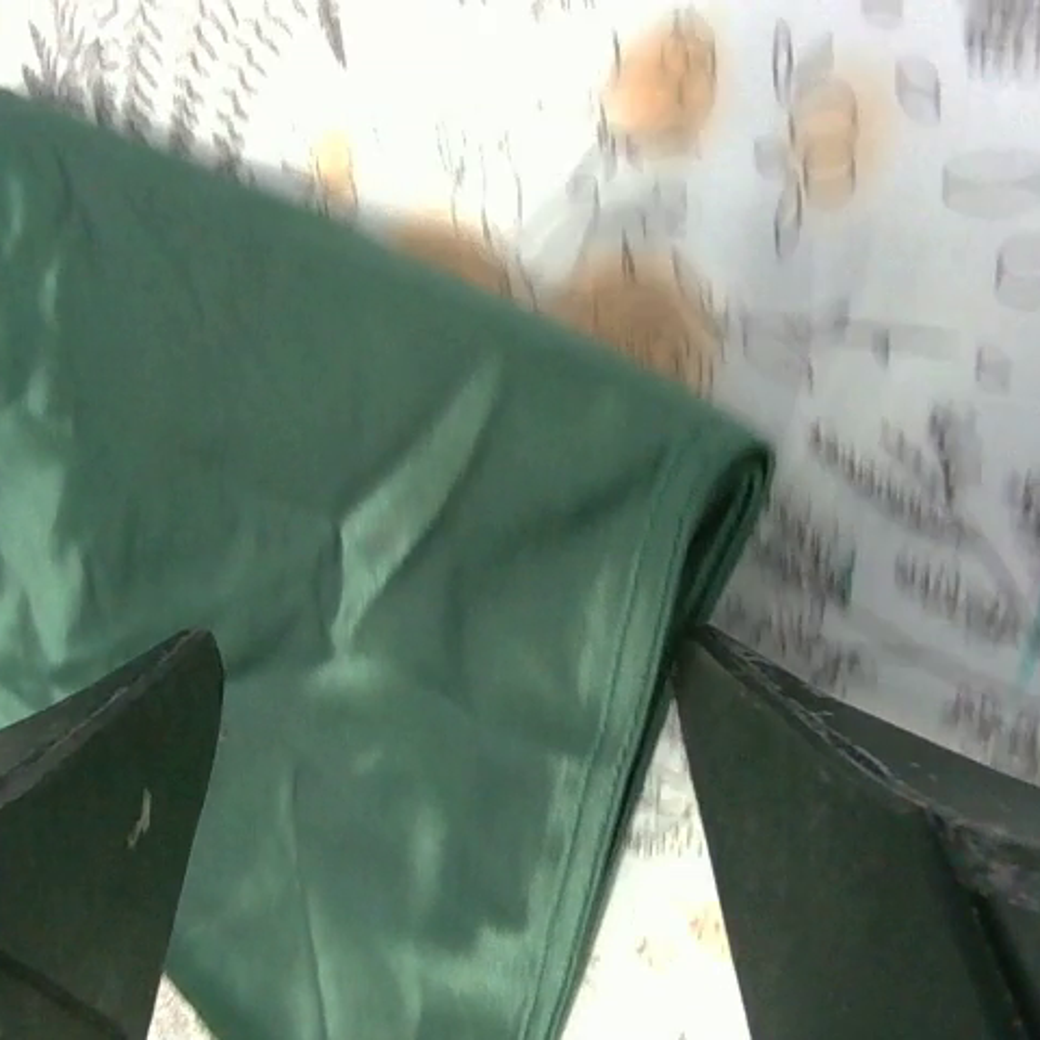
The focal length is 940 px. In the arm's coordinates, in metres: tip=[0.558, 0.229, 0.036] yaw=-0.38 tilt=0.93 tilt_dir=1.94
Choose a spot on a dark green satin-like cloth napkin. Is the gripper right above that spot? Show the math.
Dark green satin-like cloth napkin: pixel (300, 456)
Going straight down, the gripper lands at: (536, 610)
Gap right in the image ≈ -0.064 m
Gap up in the image ≈ 0.021 m
Image right, in the arm's axes = (cos(yaw), sin(yaw)) = (cos(-0.38), sin(-0.38)) = (0.929, -0.371)
Image up, in the arm's axes = (-sin(yaw), cos(yaw)) = (0.371, 0.929)
Move = gap right * image right + gap up * image up = -0.064 * (0.929, -0.371) + 0.021 * (0.371, 0.929) = (-0.052, 0.043) m
New position = tip + move = (0.558, 0.229) + (-0.052, 0.043) = (0.506, 0.272) m
Distance to move = sqrt((-0.052)^2 + 0.043^2) = 0.067 m
Lined up (within 0.02 m)? 0.067 >= 0.02, so no
